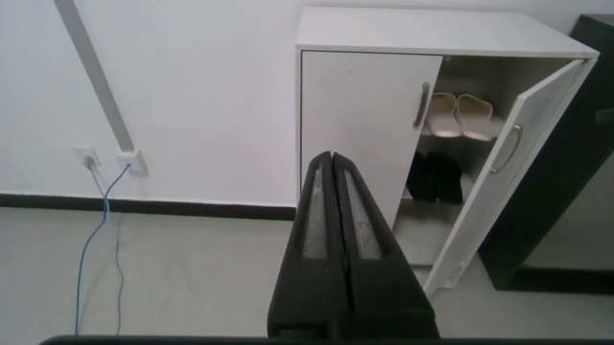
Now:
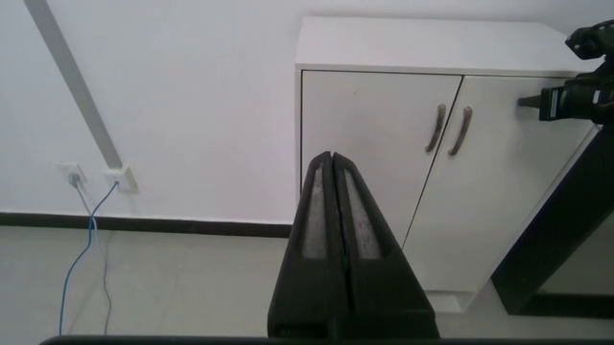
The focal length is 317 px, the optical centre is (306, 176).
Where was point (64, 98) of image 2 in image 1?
[83, 84]
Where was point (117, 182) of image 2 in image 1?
[129, 164]
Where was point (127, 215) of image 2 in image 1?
[137, 197]
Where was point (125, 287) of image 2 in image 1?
[136, 264]
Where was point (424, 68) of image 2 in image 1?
[409, 49]
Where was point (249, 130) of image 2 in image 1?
[254, 115]
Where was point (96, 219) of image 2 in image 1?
[109, 201]
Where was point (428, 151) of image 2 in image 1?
[415, 126]
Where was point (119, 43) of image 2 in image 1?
[135, 32]
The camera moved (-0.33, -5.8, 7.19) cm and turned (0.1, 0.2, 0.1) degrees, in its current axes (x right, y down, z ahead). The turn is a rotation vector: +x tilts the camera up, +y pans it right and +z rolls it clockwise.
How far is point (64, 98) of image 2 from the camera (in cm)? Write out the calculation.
Match in image 1: (83, 84)
Lens distortion: small
Without the rotation = (83, 84) rotated by (-0.1, -0.2, -0.1) degrees = (81, 85)
Parallax in x = 81 - 64 = 17 px
Pixels from centre = 81 - 306 = -225 px
Depth = (focal length * move right - pixels from centre * move ahead) / parallax = (317 * (-0.33) - (-225) * 7.19) / 17 = (-104.61 - (-1617.75)) / 17 = 1513.14 / 17 = 89.0 cm
